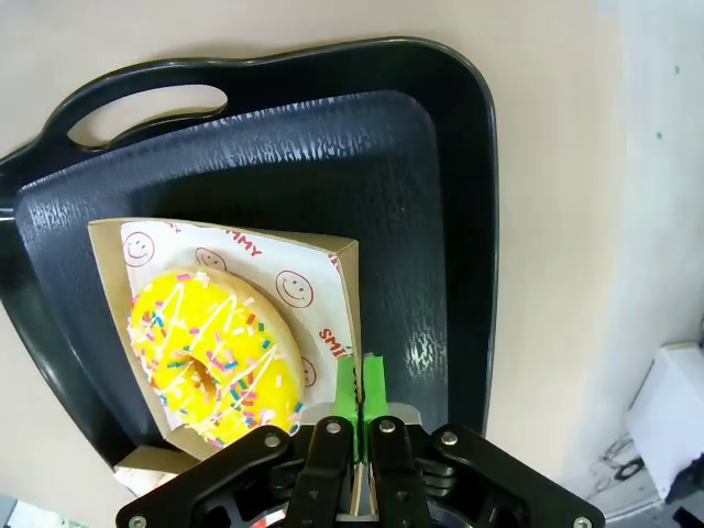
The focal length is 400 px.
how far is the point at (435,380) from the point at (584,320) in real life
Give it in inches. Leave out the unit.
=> 3.9
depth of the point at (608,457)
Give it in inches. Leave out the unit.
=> 67.2
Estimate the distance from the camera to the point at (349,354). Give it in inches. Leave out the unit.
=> 6.1
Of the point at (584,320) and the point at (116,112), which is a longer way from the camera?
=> point at (584,320)
